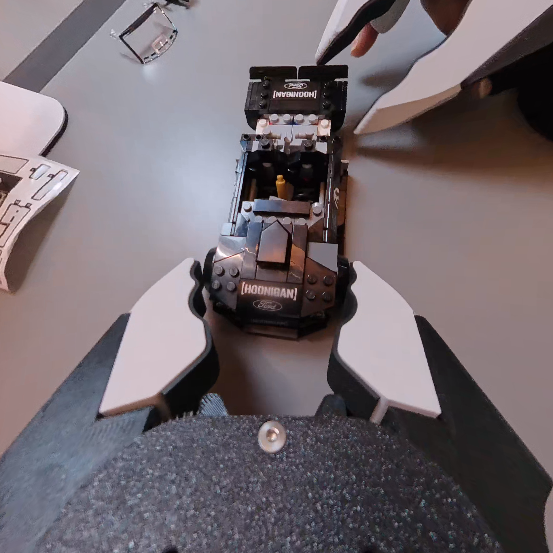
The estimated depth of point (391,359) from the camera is 0.070 meters.
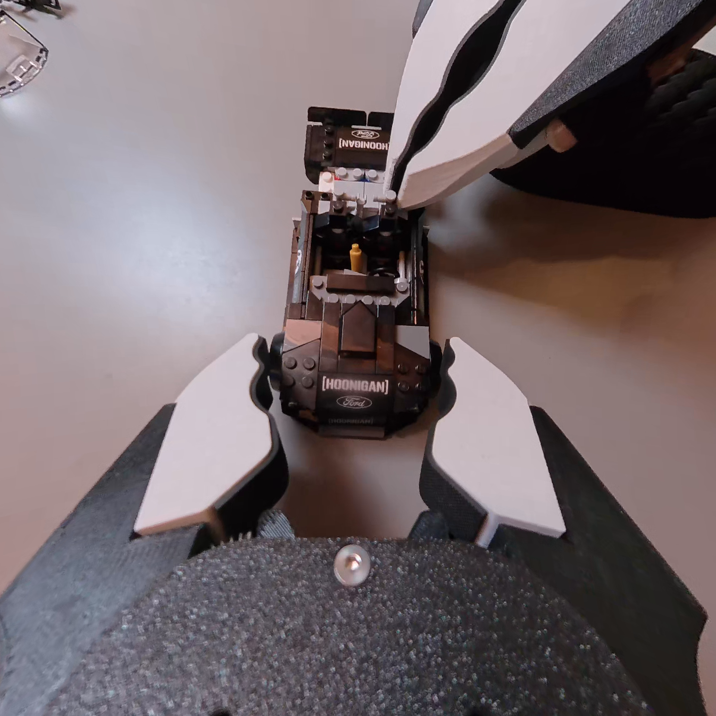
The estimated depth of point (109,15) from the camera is 0.214 meters.
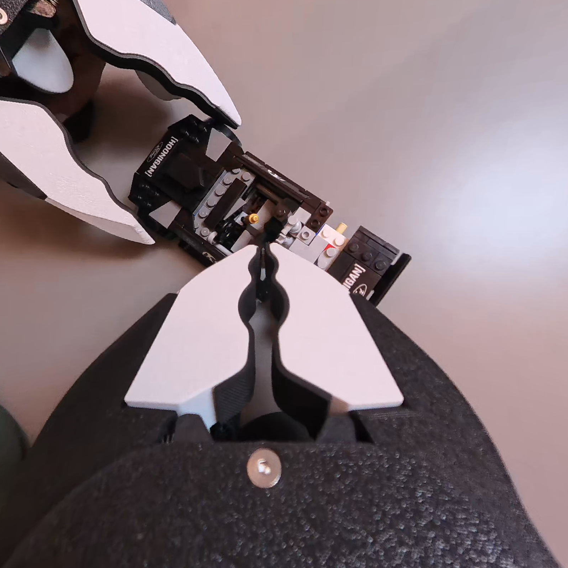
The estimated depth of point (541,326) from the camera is 0.169 meters.
